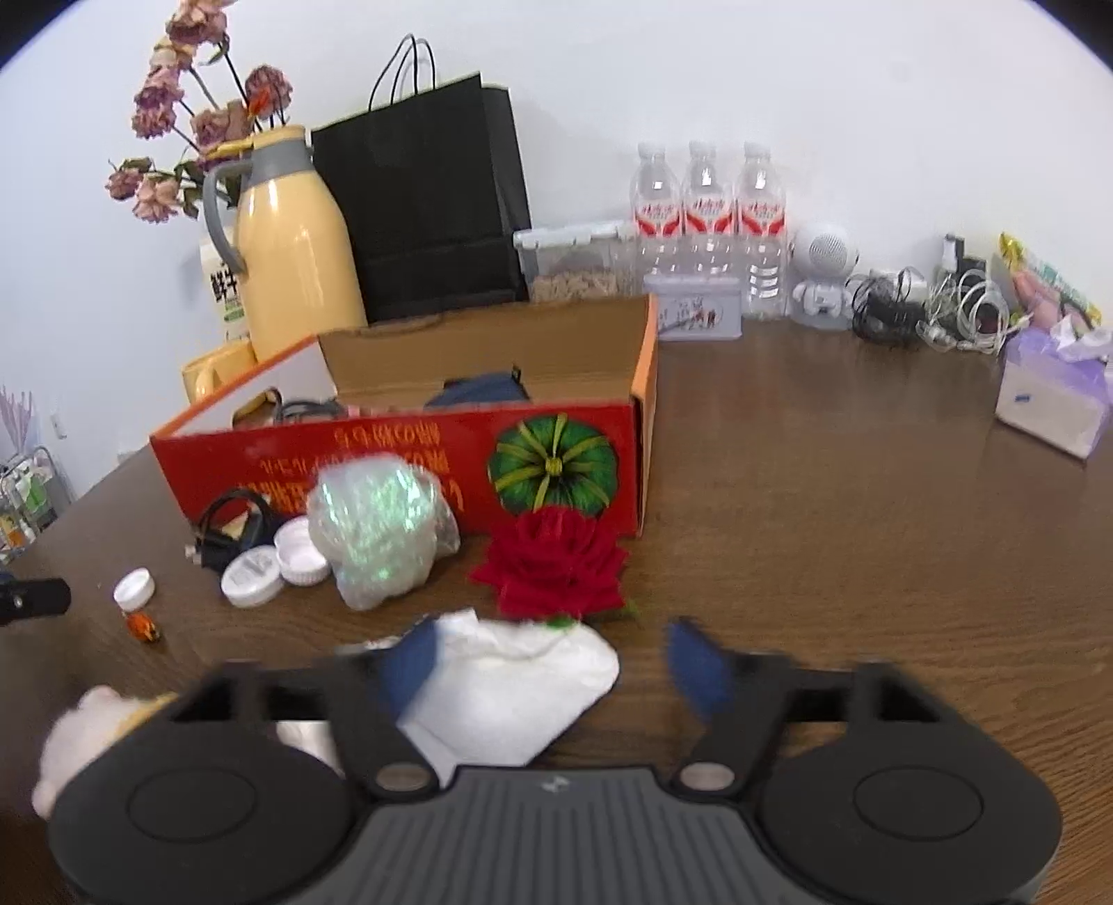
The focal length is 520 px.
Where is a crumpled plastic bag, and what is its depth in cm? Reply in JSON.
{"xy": [379, 528], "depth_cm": 20.2}
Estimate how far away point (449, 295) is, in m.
0.572
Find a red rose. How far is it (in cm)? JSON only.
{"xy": [556, 564], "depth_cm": 19.0}
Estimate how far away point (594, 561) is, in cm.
19.4
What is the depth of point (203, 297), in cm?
75.1
